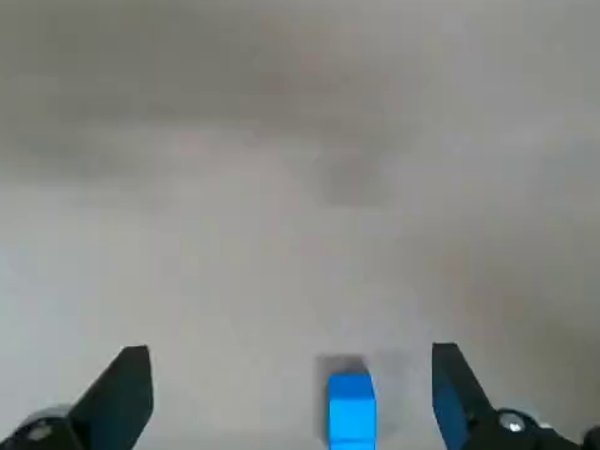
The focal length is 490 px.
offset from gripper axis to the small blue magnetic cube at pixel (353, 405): Right 1in and down 2in.
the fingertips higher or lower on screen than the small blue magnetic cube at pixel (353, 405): Higher.
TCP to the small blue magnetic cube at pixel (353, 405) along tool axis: 2in.
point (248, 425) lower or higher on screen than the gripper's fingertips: Lower.
